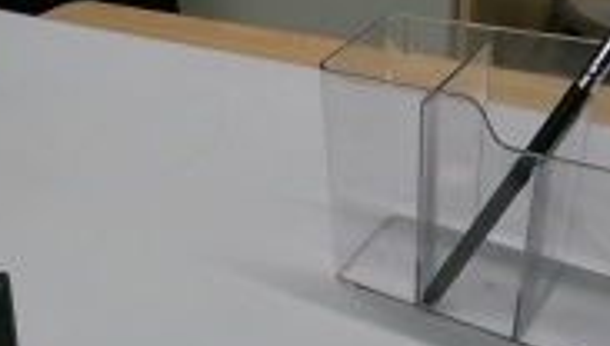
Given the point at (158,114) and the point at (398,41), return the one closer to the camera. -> point at (398,41)
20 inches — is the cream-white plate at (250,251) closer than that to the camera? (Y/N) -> not in view
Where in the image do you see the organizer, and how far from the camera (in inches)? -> (525,191), 10 inches
